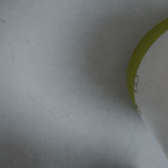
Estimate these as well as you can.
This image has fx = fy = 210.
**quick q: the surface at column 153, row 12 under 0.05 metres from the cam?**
no

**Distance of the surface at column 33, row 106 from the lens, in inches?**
Somewhere near 4.6 inches.

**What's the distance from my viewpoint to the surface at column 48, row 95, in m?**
Roughly 0.115 metres.

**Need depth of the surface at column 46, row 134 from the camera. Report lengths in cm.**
Somewhere near 12.5 centimetres.

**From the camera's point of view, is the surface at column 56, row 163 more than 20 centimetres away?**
no

